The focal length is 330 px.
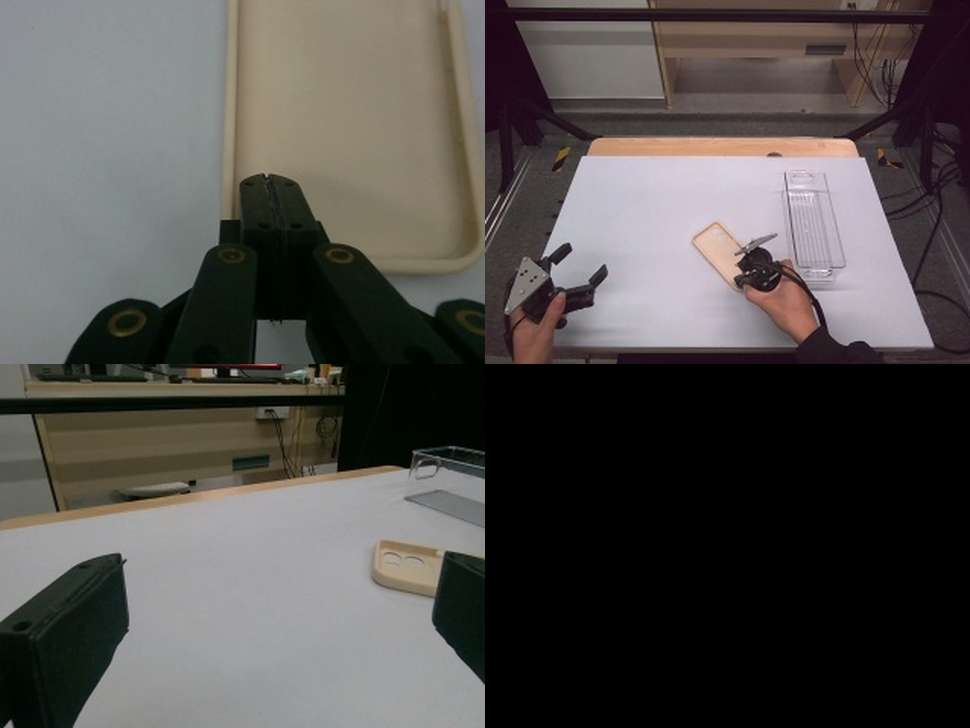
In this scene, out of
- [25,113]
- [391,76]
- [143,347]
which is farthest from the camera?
[25,113]

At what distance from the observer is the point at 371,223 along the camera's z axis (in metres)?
0.105

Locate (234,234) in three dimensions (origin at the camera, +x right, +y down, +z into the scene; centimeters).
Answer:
(-0.2, 1.3, 8.4)

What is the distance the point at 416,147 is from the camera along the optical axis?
0.358ft

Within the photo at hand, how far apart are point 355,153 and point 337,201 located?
0.70 inches

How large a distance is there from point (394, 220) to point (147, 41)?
120 millimetres

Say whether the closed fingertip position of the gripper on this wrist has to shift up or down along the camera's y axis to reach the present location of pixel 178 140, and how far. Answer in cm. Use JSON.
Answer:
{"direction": "up", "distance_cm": 2.3}

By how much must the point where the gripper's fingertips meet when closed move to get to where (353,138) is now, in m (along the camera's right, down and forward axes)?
(0.031, -0.021, 0.002)

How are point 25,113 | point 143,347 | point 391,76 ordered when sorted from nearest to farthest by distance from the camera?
point 143,347
point 391,76
point 25,113

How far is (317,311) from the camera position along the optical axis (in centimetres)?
7.0

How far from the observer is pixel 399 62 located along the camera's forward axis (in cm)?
11.8

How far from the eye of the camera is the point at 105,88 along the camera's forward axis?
0.138m

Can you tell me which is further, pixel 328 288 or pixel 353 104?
pixel 353 104

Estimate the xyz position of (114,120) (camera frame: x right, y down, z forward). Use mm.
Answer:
(-52, -25, 134)

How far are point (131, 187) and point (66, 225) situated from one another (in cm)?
3.0

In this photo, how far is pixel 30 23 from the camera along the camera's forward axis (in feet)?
0.501

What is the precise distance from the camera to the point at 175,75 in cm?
13.4

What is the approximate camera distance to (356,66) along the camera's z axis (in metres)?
0.121

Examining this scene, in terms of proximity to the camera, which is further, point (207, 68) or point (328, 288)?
point (207, 68)

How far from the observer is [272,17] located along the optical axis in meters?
0.127

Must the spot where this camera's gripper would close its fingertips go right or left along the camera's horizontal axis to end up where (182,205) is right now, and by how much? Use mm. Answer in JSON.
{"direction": "left", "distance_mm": 29}

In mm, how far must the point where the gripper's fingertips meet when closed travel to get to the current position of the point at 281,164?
14

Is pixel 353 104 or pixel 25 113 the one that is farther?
pixel 25 113

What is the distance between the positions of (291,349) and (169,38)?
0.125 m

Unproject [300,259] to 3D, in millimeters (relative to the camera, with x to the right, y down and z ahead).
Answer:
(13, 18, 76)

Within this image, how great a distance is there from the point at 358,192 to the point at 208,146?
0.052 meters

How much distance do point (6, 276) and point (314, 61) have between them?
14.4 cm
